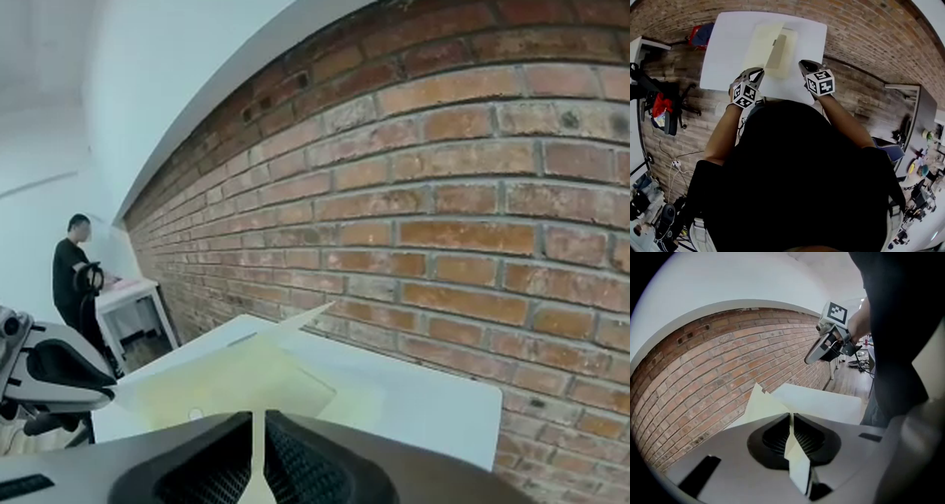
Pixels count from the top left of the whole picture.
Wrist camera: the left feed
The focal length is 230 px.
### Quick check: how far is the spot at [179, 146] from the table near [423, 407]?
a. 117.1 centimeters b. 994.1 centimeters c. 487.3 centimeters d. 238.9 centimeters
a

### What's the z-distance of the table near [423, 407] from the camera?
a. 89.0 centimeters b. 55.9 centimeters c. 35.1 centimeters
c

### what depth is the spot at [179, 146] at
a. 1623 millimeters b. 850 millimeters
b

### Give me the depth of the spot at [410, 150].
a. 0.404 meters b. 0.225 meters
a

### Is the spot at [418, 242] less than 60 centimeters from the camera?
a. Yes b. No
a

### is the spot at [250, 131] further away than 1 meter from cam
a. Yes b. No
b

